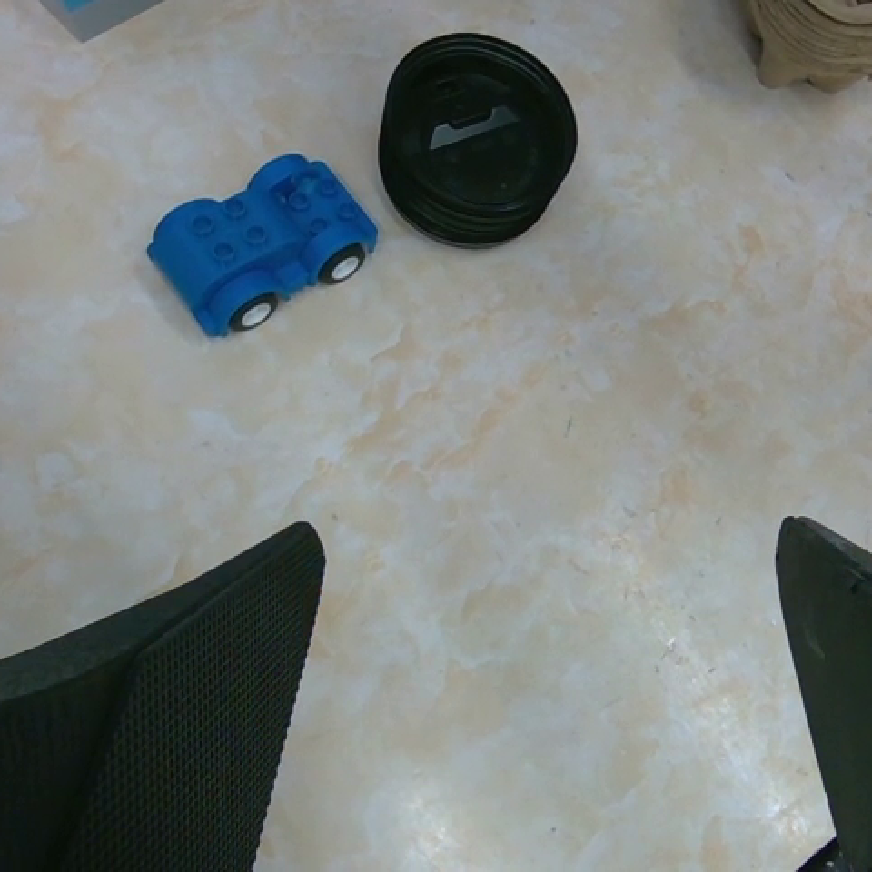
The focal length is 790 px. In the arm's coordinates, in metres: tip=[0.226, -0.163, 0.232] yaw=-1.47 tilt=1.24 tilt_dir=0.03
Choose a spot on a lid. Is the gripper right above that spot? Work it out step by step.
Lid: pixel (480, 128)
Where the gripper would land: (444, 651)
Error right in the picture ≈ 0.000 m
Error up in the picture ≈ 0.242 m
Picture right, in the arm's axes = (cos(yaw), sin(yaw)) = (cos(-1.47), sin(-1.47)) = (0.101, -0.995)
Picture up, in the arm's axes = (-sin(yaw), cos(yaw)) = (0.995, 0.101)
Move = error right × picture right + error up × picture up = 0.000 × (0.101, -0.995) + 0.242 × (0.995, 0.101) = (0.241, 0.024) m
Target = tip + move = (0.226, -0.163) + (0.241, 0.024) = (0.467, -0.139) m
Distance to move = √(0.241² + 0.024²) = 0.242 m
Lined up (within 0.02 m)? 0.242 ≥ 0.02, so no
